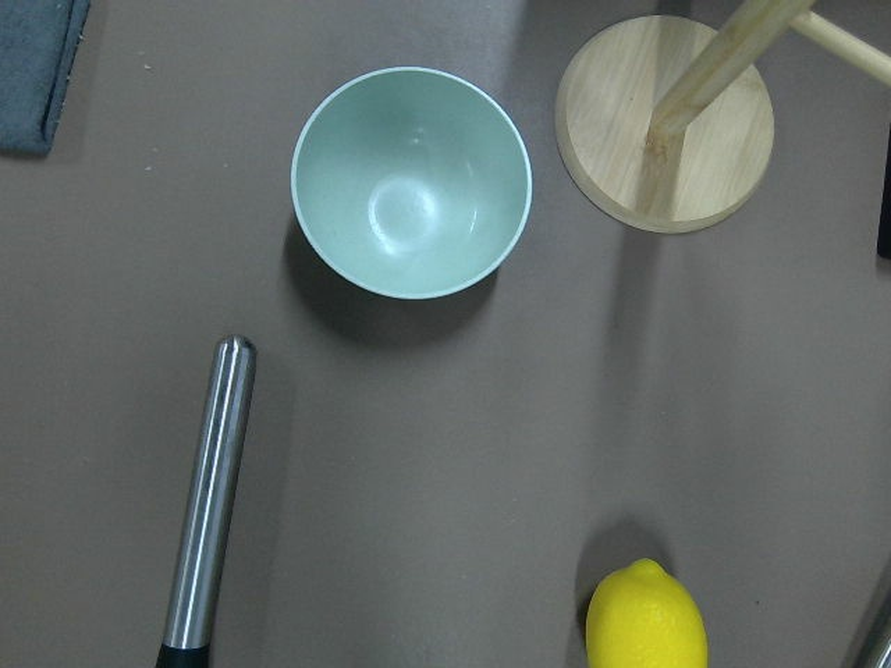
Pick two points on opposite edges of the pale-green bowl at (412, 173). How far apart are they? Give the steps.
Actual span ≈ 13.3 cm
Edges: (291, 183), (531, 183)
Apparent span = 531 - 291 = 240 px
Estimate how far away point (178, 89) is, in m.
0.410
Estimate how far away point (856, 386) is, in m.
0.422
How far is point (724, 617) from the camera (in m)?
0.395
